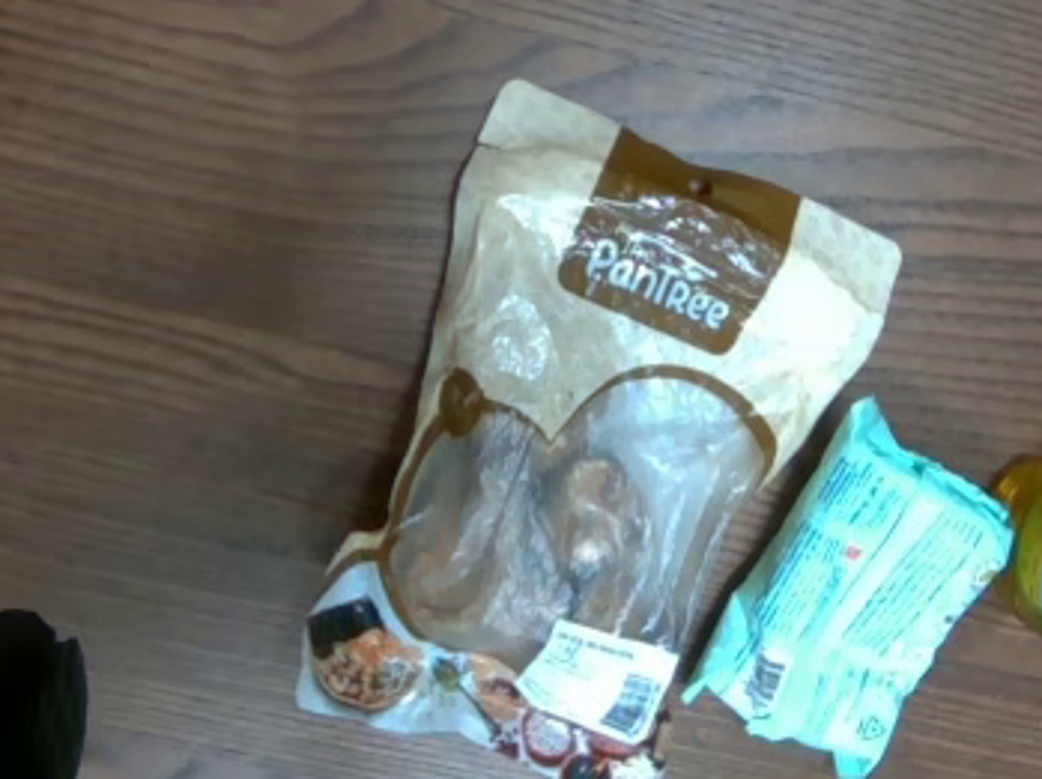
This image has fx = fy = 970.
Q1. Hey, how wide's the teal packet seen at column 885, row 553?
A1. The teal packet seen at column 885, row 553: about 7.1cm.

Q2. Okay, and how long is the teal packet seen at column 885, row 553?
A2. About 11.6cm.

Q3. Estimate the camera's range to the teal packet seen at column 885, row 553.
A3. About 33.6cm from the camera.

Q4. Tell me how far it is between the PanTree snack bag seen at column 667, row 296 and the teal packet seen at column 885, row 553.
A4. 11.7cm

